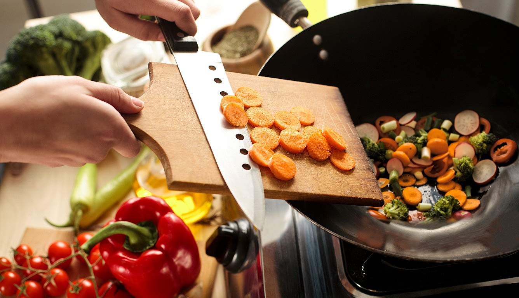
1. I'm trying to figure out if the chef knife or the wooden bowl is closer to the camera. Which?
A: the chef knife B: the wooden bowl
A
2. Is the broccoli floret at <443, 208> farther from the camera than the glass jar at <173, 198>, or is it the other way around?
A: the glass jar B: the broccoli floret
A
3. If you stretched a string from the chef knife at <214, 123> straight to the small wooden board at <197, 155>, how long would it be?
A: 43 millimeters B: 26 millimeters C: 69 millimeters
A
4. the depth at the small wooden board at <197, 155>?
A: 549 millimeters B: 387 millimeters
A
5. How far are the wooden bowl at <244, 61> and the glass jar at <173, 198> from each other?
A: 222 millimeters B: 367 millimeters
A
